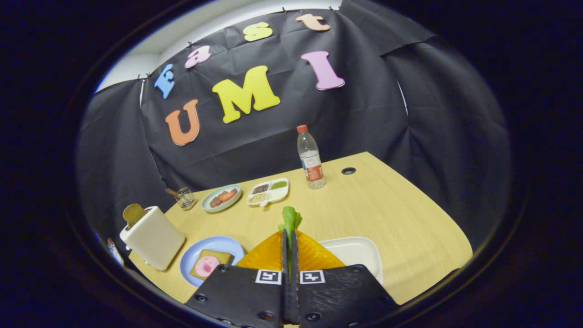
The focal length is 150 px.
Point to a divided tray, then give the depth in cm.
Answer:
(268,191), 53.5 cm

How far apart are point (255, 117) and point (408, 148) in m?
0.96

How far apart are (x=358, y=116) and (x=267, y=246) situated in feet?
2.80

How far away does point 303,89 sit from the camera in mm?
690

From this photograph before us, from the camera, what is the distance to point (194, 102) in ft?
2.28

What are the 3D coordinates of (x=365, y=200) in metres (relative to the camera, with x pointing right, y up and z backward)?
(0.187, -0.104, -0.356)

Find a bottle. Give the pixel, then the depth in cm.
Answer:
(310, 157), 45.3 cm

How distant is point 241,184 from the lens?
72.3 cm

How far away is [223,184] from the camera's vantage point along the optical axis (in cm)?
88.5

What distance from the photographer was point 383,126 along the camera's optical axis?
0.74 meters

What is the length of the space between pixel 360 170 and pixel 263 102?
0.63m

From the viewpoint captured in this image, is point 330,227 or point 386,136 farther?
point 386,136

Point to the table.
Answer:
[391,214]

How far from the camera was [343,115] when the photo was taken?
749mm

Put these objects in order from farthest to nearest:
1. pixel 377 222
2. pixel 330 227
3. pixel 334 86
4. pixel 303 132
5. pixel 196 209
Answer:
pixel 334 86, pixel 196 209, pixel 303 132, pixel 330 227, pixel 377 222

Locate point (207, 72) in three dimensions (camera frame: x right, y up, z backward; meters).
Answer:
(-0.575, 0.705, -0.617)

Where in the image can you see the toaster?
(152,237)

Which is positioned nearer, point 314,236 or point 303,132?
point 314,236

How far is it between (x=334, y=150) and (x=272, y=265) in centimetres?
80.8

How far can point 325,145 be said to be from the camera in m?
0.81

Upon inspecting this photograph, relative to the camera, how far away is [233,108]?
2.395 feet

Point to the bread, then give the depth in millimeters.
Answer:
(212, 263), 196 millimeters

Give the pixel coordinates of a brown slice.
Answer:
(133, 213)
